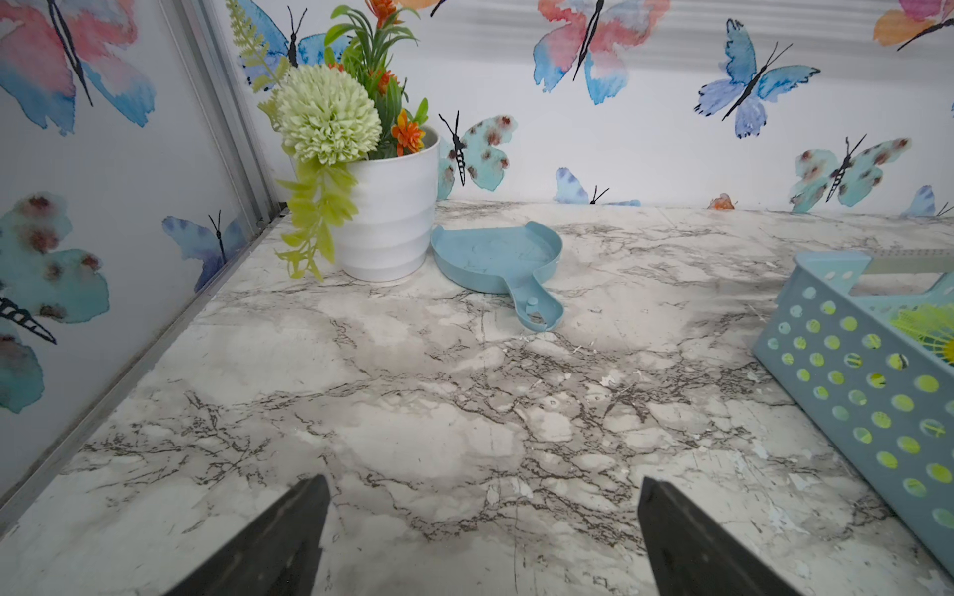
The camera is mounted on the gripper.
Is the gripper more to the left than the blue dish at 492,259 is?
yes
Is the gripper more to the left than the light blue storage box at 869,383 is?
yes
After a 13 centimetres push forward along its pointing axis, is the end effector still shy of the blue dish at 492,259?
yes
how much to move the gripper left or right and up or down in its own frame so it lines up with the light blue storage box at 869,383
right by 23.3 centimetres, then down by 4.2 centimetres
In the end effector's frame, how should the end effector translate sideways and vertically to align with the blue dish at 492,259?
right by 1.2 centimetres, then down by 3.7 centimetres
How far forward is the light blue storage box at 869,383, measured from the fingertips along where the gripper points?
9.6 centimetres
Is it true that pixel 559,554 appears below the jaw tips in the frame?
yes
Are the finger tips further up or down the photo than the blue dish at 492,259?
down
